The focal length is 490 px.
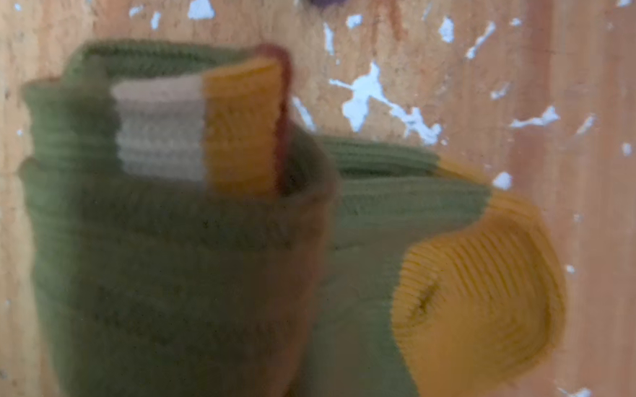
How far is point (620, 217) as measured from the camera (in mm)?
225

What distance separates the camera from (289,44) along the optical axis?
0.12 meters

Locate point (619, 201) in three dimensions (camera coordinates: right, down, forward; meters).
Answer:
(0.102, -0.002, 0.223)

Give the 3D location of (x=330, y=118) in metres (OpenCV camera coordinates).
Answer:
(0.003, -0.020, 0.133)

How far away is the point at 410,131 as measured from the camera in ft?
0.50

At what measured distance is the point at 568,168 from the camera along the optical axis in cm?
20.1

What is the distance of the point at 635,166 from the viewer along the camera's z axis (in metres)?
0.23

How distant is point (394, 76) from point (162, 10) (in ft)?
0.23

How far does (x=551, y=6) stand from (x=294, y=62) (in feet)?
0.33

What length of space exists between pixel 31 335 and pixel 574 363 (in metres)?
0.20

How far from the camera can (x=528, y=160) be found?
18.7 centimetres

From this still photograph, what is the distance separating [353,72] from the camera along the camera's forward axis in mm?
135

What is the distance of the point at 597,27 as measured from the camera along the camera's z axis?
19.7 cm

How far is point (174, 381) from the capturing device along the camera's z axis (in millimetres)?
62

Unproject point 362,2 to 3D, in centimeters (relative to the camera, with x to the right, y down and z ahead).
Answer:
(1.1, -4.8, 13.2)
